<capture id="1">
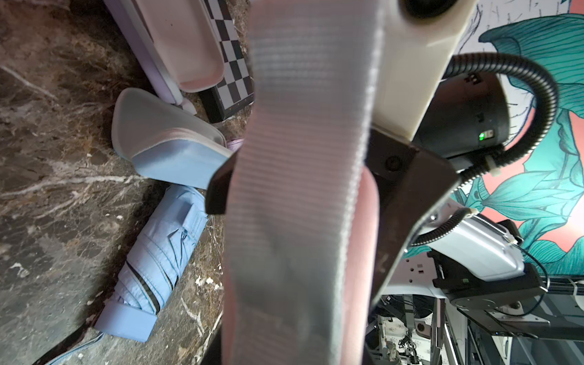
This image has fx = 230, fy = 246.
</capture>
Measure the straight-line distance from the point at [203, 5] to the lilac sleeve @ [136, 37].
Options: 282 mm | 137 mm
137 mm

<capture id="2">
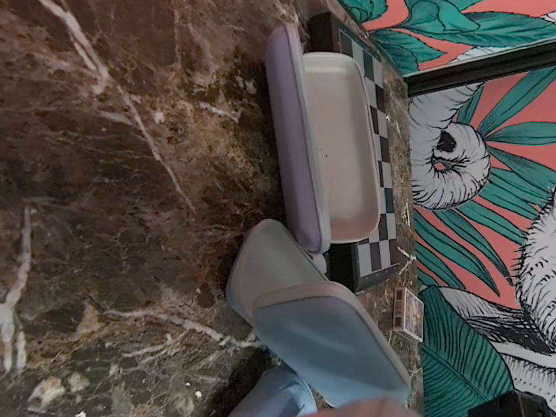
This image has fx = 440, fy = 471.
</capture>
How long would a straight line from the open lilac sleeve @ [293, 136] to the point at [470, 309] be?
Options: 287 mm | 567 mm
567 mm

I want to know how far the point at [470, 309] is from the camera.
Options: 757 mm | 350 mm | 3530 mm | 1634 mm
757 mm

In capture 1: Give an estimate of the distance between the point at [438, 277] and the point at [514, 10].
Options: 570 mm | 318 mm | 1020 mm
570 mm

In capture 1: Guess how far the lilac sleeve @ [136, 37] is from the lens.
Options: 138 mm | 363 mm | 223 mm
223 mm

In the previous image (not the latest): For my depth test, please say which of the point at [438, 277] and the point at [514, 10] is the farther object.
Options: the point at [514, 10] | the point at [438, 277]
the point at [514, 10]

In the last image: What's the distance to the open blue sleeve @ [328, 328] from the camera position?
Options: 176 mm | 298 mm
298 mm

